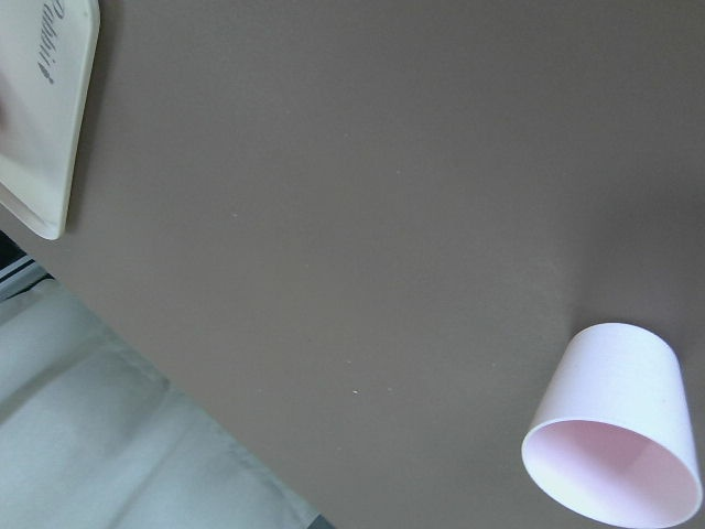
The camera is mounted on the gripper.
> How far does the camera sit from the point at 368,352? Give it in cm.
39.9
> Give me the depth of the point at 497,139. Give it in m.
0.257
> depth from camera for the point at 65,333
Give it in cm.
107.0
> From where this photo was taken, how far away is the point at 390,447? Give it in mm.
462
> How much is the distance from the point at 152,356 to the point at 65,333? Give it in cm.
61.5
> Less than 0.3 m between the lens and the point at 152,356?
No.
